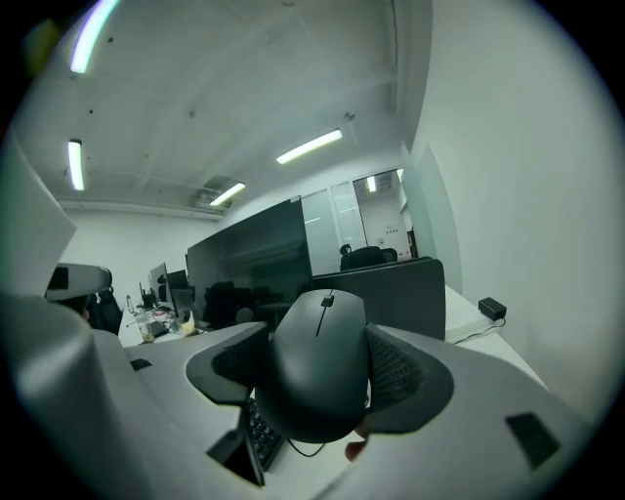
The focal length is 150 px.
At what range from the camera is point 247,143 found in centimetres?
308.7

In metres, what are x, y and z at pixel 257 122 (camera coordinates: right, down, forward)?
(-1.280, -2.830, 2.568)

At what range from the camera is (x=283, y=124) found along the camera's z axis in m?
2.820

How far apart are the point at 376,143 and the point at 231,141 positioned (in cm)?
354.7

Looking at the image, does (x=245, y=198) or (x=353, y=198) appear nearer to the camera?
(x=353, y=198)

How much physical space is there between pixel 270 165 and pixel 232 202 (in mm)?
2035

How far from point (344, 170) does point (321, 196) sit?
2.884ft

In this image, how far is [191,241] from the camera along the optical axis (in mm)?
4477

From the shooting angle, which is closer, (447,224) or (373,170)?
(447,224)

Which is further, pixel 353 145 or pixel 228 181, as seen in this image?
pixel 228 181

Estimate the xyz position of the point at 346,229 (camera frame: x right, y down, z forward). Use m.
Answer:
(0.760, -0.509, 3.543)

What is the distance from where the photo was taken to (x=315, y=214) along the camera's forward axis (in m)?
3.792

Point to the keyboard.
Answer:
(259, 430)

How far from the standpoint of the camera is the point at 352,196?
11.211 feet

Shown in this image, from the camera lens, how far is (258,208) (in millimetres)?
4523

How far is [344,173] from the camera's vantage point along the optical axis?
3.423 m

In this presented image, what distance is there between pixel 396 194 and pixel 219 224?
252.70 inches

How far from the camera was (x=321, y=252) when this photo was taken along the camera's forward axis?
149.81 inches

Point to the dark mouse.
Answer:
[317,367]
